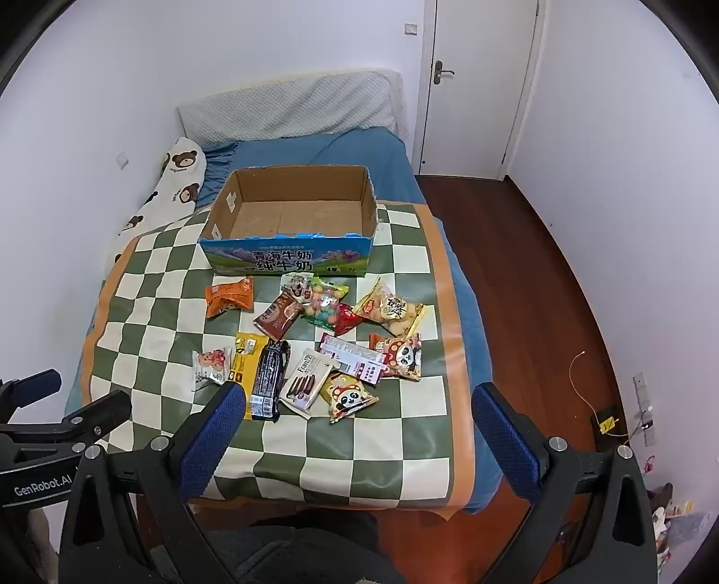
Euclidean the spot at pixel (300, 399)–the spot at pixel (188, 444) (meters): 0.41
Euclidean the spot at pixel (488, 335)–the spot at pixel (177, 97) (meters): 2.57
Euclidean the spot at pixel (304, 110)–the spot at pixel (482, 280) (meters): 1.60
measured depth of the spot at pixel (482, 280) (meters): 1.56
